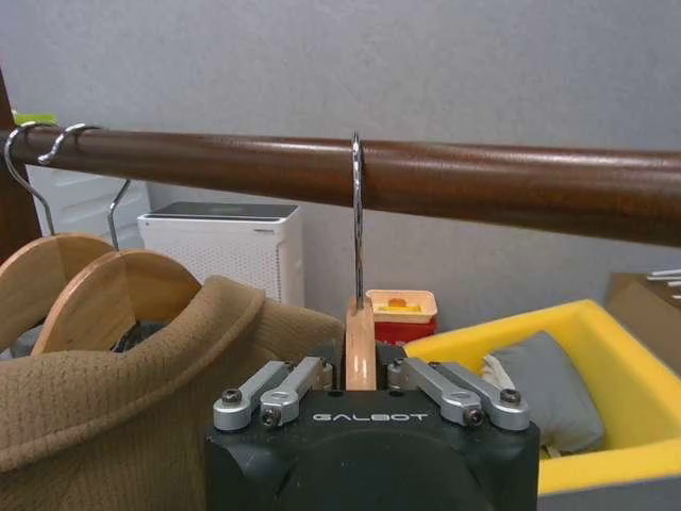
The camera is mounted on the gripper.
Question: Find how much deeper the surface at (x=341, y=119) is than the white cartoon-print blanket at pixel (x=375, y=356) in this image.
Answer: There isn't a white cartoon-print blanket in this view.

